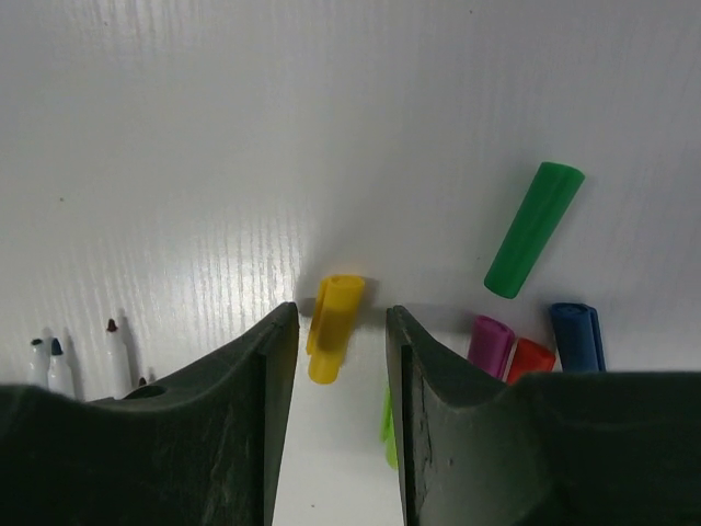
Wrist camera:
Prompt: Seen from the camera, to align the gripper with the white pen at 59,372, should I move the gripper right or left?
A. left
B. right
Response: A

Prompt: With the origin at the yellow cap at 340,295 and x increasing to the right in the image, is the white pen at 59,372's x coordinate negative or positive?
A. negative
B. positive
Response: A

